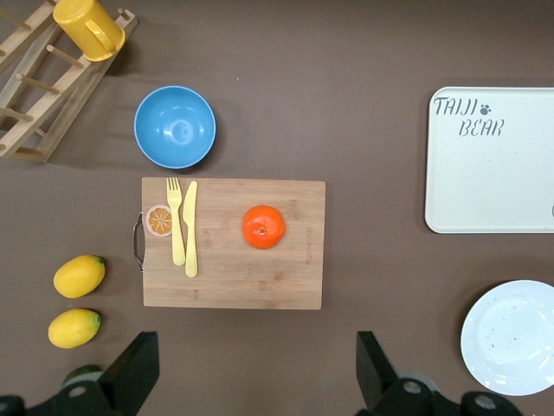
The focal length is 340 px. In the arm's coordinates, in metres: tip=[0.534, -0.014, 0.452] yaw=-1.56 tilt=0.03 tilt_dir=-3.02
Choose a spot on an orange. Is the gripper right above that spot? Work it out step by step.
Orange: at (264, 227)
Spot straight below the gripper: (272, 221)
Error right in the image ≈ -0.013 m
Error up in the image ≈ -0.009 m
Image right, in the arm's axes = (cos(yaw), sin(yaw)) = (cos(-1.56), sin(-1.56)) = (0.011, -1.000)
Image up, in the arm's axes = (-sin(yaw), cos(yaw)) = (1.000, 0.011)
Move = error right * image right + error up * image up = -0.013 * (0.011, -1.000) + (-0.009) * (1.000, 0.011) = (-0.009, 0.013) m
Target = tip + move = (0.534, -0.014) + (-0.009, 0.013) = (0.525, -0.001) m
Length of the move = sqrt((-0.009)^2 + 0.013^2) = 0.016 m
Lined up (within 0.02 m)? 0.016 < 0.02, so yes
